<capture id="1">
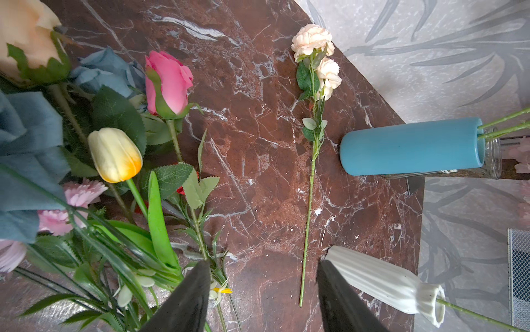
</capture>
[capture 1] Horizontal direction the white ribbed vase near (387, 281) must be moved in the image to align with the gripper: left.
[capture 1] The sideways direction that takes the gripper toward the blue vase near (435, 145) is right.
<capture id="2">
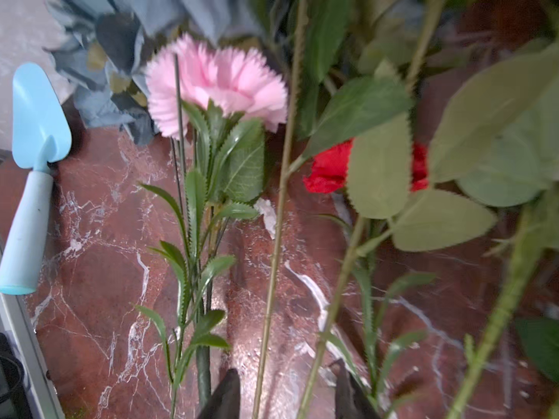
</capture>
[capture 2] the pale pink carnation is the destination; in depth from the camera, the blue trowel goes closer
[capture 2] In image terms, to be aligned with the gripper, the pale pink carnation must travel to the right.
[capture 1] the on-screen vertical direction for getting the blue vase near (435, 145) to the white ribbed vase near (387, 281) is down
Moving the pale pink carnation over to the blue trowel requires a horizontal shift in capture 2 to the left.
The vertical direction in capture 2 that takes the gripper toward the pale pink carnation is up.
